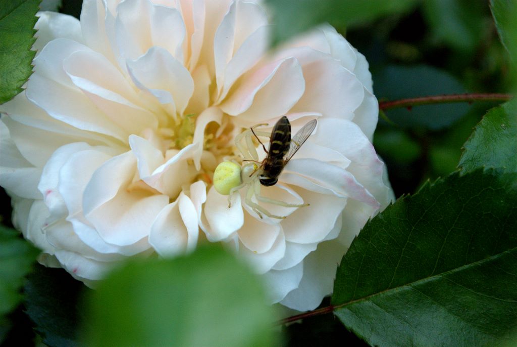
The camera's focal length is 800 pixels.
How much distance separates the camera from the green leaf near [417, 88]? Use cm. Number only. 16.3
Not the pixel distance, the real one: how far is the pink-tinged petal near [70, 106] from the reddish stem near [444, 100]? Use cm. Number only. 6.0
